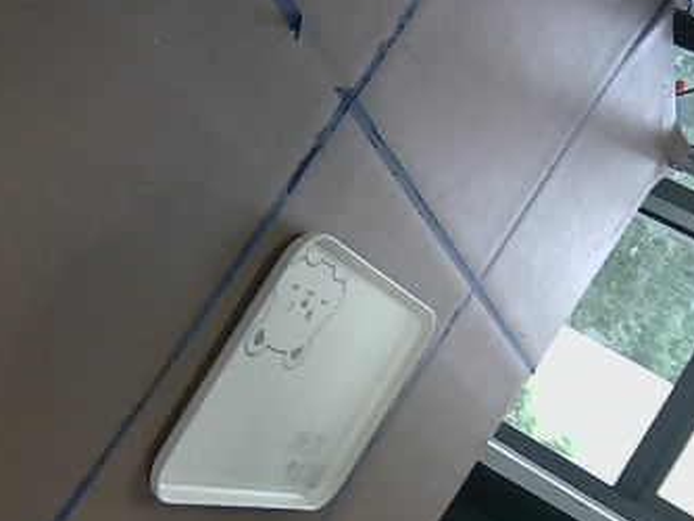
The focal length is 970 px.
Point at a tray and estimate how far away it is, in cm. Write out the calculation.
Pixel: (303, 382)
Edge pixels: (226, 506), (374, 269)
Size in the image = sqrt((374 - 226)^2 + (506 - 269)^2) = 279 px
Actual size: about 24.0 cm
Distance = focal length * actual size / size in the image = 970 * 24.0 / 279 = 83.4 cm
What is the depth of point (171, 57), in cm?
51.9
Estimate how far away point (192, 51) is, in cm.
53.1
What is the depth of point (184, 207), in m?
0.60
